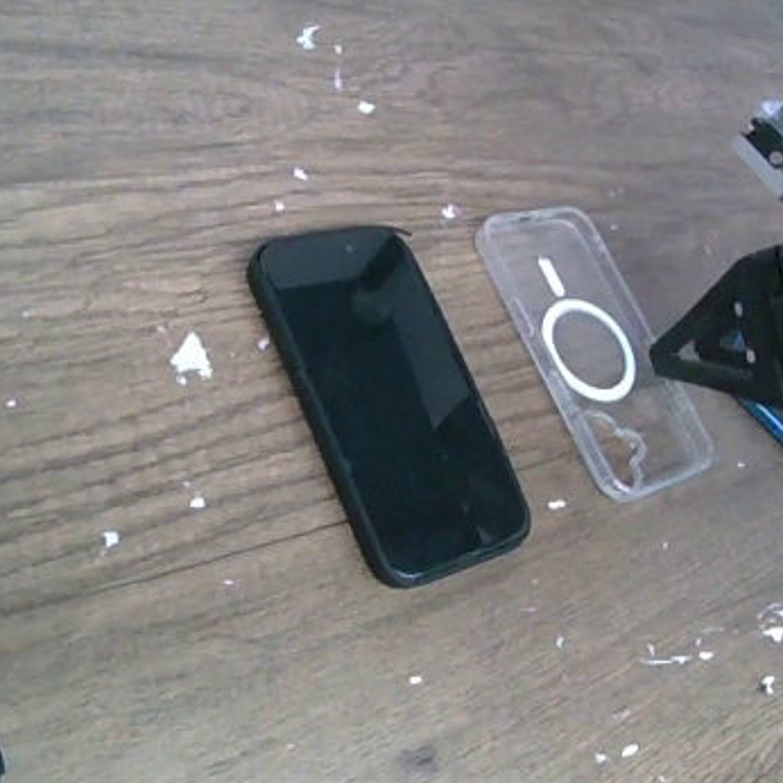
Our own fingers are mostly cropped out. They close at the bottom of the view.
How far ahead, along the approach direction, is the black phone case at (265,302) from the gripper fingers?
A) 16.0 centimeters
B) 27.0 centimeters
B
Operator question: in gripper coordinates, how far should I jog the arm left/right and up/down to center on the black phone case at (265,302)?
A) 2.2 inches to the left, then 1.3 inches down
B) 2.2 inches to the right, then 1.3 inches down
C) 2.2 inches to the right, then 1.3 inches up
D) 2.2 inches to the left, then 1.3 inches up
A
